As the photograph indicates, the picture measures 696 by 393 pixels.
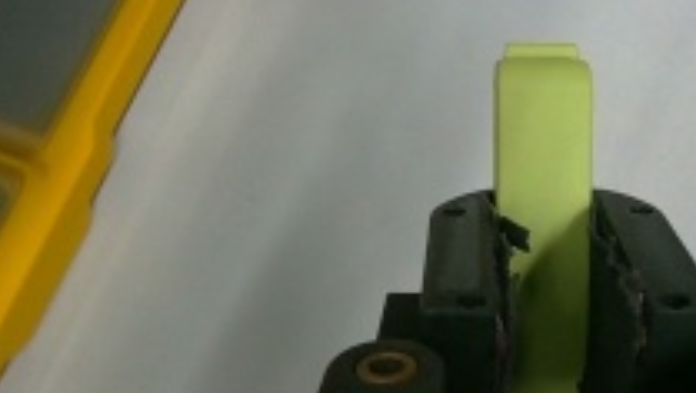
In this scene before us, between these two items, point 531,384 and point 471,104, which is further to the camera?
point 471,104

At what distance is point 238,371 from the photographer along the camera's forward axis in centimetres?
27.0

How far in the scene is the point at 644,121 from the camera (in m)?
0.259

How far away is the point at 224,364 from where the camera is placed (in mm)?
271

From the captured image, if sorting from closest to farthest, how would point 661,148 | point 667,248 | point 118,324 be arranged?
1. point 667,248
2. point 661,148
3. point 118,324

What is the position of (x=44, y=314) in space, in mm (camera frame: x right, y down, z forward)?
(-109, 44, 284)

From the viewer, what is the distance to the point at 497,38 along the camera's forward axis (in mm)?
273

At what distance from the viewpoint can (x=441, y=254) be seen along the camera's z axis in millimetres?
83

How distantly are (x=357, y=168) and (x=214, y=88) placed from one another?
6.3 centimetres

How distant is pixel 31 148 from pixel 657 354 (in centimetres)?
23.5

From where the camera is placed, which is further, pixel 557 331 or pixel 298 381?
pixel 298 381

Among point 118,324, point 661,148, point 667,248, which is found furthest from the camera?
point 118,324

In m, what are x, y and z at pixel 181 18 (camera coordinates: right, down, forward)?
(-0.062, -0.068, 0.295)

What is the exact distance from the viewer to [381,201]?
27.1 cm

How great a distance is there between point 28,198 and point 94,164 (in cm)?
2.4

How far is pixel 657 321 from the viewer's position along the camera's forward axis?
6.8 centimetres

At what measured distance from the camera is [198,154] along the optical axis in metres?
0.285

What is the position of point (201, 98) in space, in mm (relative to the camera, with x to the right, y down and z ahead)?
(-54, -37, 288)

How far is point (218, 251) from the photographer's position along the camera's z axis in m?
0.278

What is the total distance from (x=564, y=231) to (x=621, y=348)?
1.5cm

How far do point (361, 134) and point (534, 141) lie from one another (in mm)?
196

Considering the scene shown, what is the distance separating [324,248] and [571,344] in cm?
19.0

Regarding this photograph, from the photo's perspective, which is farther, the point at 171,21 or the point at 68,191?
the point at 171,21
